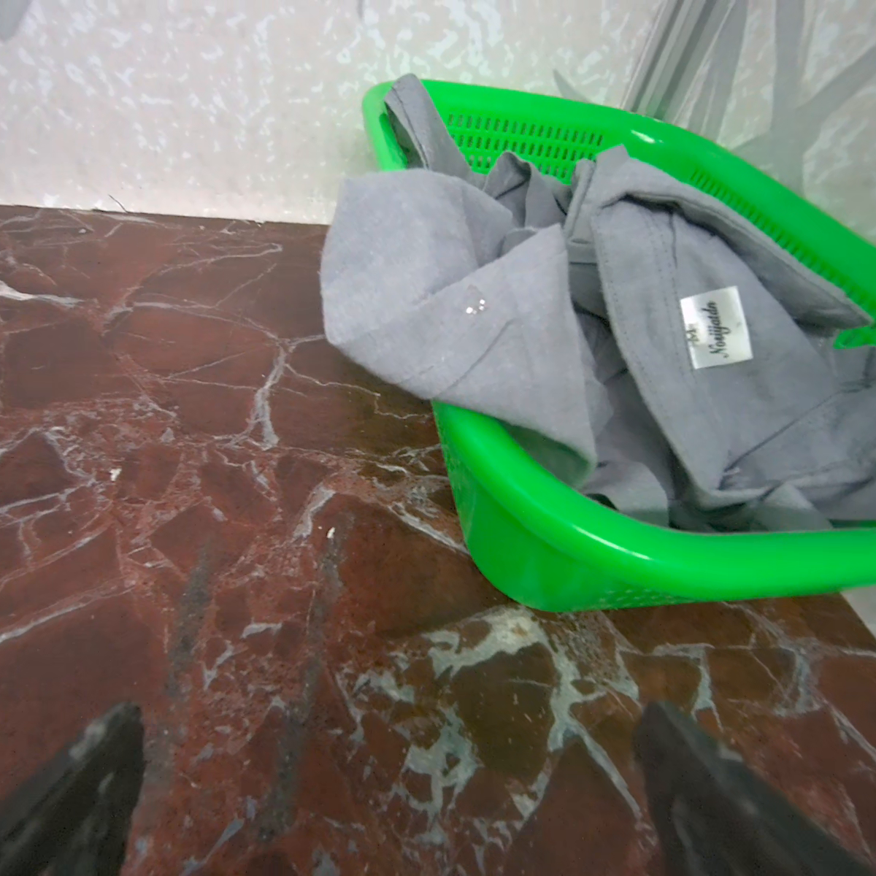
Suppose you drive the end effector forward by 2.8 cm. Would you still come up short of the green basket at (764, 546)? Yep
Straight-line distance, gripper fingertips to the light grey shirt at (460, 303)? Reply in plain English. 10.0 cm away.
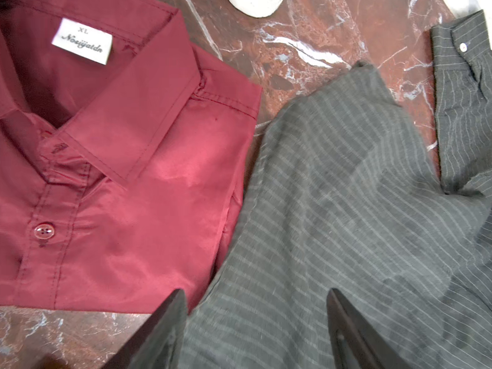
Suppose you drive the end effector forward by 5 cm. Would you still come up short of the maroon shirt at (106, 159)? Yep
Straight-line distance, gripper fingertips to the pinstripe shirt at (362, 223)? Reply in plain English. 21.5 cm away.
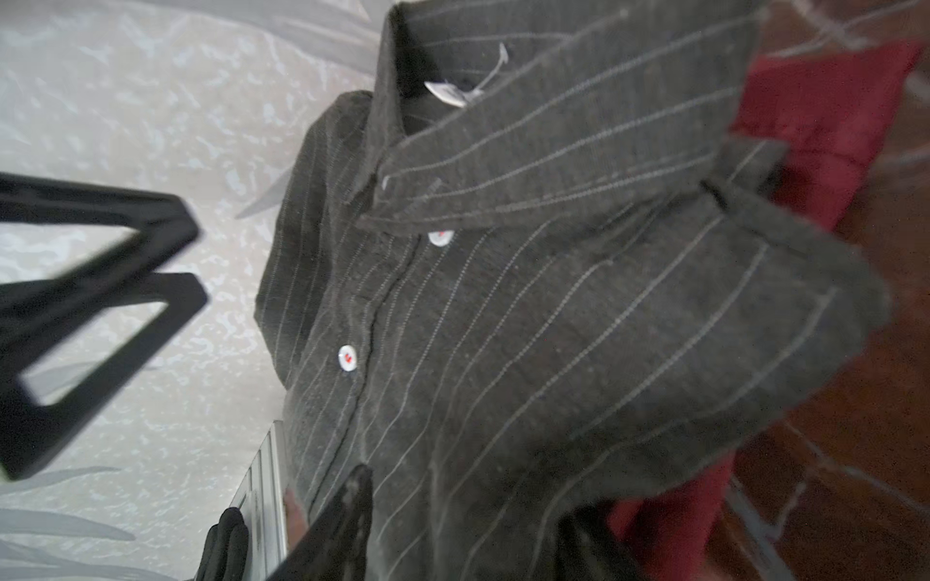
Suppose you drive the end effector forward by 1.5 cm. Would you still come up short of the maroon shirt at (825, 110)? Yep
